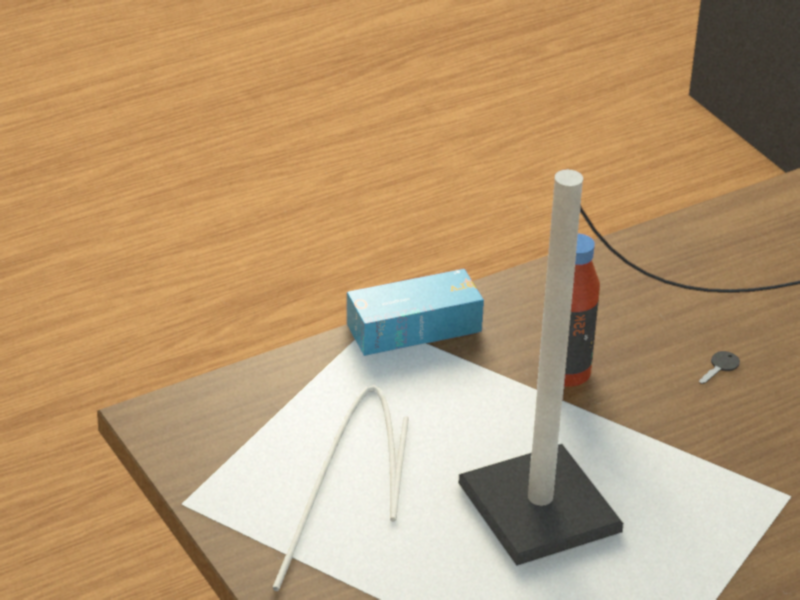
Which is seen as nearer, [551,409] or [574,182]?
[574,182]

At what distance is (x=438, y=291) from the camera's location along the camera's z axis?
2.140 m

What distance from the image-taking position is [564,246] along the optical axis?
1.771m

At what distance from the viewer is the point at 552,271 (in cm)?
179.0

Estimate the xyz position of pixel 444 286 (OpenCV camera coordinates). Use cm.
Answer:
(4.3, -1.3, 214.6)

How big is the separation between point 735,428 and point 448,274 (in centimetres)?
31.7

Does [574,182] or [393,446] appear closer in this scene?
[574,182]

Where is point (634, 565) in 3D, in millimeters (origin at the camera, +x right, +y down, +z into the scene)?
(201, 228, 1910)

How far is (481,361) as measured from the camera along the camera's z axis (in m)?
2.122

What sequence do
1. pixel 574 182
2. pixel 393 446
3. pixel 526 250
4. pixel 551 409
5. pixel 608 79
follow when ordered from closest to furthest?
pixel 574 182
pixel 551 409
pixel 393 446
pixel 526 250
pixel 608 79

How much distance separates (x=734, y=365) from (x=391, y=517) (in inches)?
15.54

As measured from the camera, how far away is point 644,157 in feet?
13.027

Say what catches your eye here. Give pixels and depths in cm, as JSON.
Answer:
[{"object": "box", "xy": [414, 312], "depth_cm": 211.3}]

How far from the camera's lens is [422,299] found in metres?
2.129

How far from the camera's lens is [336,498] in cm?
196.6

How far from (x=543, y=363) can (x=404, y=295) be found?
0.311 m

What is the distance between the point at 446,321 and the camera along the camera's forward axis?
2.131m

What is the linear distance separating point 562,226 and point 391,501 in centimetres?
33.6
